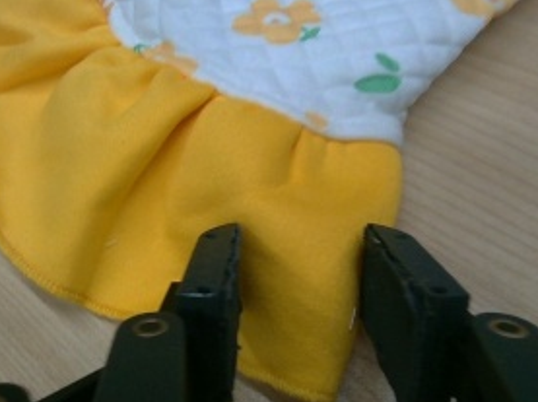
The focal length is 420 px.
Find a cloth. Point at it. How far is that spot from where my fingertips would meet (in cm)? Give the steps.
Where the fingertips would meet: pixel (298, 255), depth: about 11.2 cm
Cloth: pixel (119, 158), depth: about 10.7 cm
Forward = object depth - fingertip depth = 10.7 - 11.2 = -0.5 cm
Right of the fingertips: about -4.6 cm
Down from the fingertips: about -2.5 cm
Distance = sqrt(forward^2 + right^2 + down^2) = sqrt((-0.5)^2 + (-4.6)^2 + (-2.5)^2) = 5.3 cm
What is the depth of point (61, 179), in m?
0.111
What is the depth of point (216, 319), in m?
0.071
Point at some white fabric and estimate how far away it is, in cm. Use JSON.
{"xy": [342, 78], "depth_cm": 12.6}
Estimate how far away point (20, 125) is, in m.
0.136
